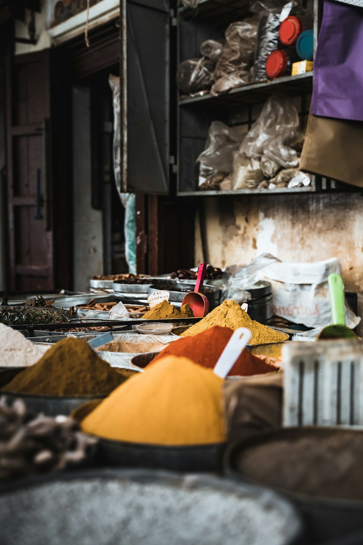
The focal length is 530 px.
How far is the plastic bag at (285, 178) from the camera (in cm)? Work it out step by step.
Edge pixels: (276, 186), (296, 167)
Actual span ≈ 13.2 cm
Span in the image = √((296 − 276)² + (186 − 167)²) = 28 px
Depth = focal length × actual span / span in the image = 530 × 13.2 / 28 = 249.9 cm
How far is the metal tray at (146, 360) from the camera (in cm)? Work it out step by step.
Edge pixels: (141, 369), (158, 351)
Actual span ≈ 4.8 cm
Span in the image = √((158 − 141)² + (369 − 351)²) = 25 px
Depth = focal length × actual span / span in the image = 530 × 4.8 / 25 = 101.8 cm
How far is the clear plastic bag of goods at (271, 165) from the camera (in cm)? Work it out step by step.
Edge pixels: (261, 157), (279, 170)
Actual span ≈ 11.0 cm
Span in the image = √((279 − 261)² + (170 − 157)²) = 22 px
Depth = focal length × actual span / span in the image = 530 × 11.0 / 22 = 265.0 cm
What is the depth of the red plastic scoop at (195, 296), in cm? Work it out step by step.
Edge pixels: (200, 263), (200, 317)
Actual span ≈ 18.1 cm
Span in the image = 317 − 263 = 54 px
Depth = focal length × actual span / span in the image = 530 × 18.1 / 54 = 177.6 cm
